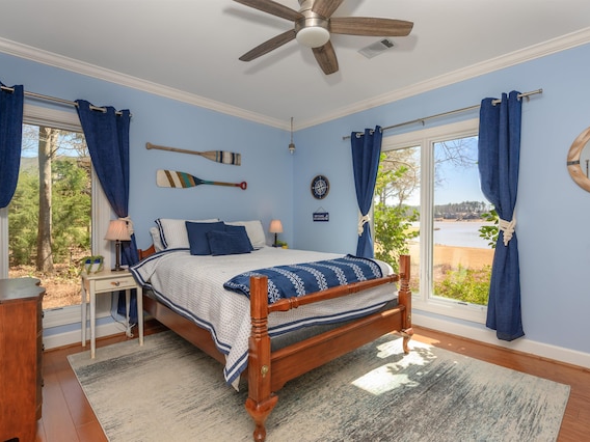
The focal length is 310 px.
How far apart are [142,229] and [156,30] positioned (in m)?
2.00

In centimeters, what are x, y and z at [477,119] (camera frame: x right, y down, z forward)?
(182, -101, 309)

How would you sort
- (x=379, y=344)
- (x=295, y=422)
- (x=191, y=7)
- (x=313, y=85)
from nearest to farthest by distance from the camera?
(x=295, y=422), (x=191, y=7), (x=379, y=344), (x=313, y=85)

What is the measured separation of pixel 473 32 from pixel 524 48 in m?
0.62

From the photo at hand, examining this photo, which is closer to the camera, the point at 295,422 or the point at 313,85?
the point at 295,422

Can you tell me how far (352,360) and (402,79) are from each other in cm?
291

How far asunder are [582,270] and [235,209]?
3.71 metres

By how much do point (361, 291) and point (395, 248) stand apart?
1.67 m

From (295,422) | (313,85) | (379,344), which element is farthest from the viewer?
(313,85)

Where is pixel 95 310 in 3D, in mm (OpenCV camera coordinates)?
(-1846, 830, 2883)

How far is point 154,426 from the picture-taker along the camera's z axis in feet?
5.85

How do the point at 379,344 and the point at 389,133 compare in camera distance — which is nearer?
the point at 379,344

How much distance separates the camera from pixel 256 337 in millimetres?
1674

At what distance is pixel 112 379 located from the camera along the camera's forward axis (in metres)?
2.32

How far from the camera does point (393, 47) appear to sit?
2.71 metres

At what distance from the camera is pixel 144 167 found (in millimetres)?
3528

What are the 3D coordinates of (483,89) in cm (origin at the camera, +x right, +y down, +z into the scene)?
(187, -130, 306)

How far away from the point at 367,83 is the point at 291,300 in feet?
8.95

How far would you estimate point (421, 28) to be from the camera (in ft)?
8.13

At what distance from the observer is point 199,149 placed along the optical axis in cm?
400

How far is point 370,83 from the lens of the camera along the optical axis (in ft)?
11.4

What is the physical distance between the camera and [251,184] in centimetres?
455
